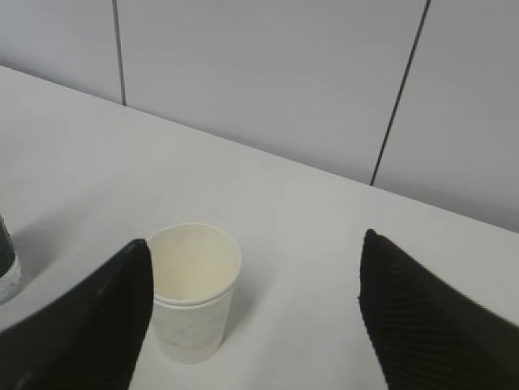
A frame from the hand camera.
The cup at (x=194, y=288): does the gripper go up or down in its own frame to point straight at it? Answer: Down
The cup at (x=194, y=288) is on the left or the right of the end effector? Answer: Left
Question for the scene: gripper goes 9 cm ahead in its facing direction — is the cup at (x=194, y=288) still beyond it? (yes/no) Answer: Yes
